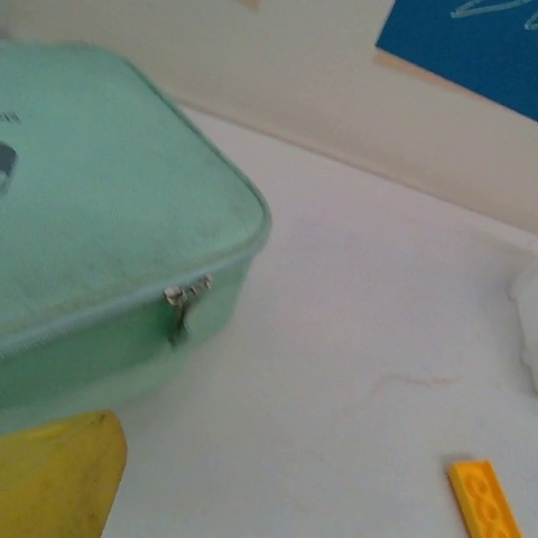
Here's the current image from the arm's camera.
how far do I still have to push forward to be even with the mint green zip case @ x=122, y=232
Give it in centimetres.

13.0 centimetres.

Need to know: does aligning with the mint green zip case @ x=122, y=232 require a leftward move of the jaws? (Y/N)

Y.

